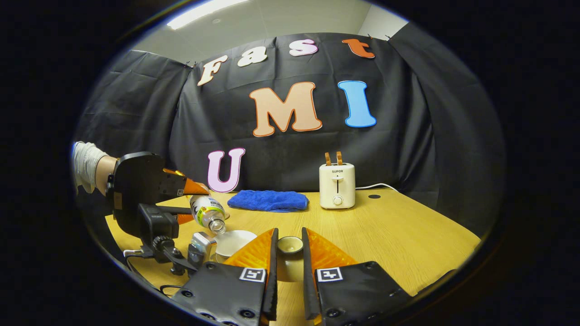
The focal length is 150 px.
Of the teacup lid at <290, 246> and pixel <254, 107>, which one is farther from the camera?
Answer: Pixel <254, 107>.
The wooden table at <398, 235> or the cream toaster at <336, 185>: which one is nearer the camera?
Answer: The wooden table.
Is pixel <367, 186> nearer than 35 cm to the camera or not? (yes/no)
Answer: No.
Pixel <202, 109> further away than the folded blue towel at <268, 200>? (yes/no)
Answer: Yes.
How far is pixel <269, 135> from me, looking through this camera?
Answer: Roughly 83.2 cm.
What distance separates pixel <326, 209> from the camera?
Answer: Roughly 49.9 cm.
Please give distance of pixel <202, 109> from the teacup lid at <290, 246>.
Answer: Roughly 127.6 cm.
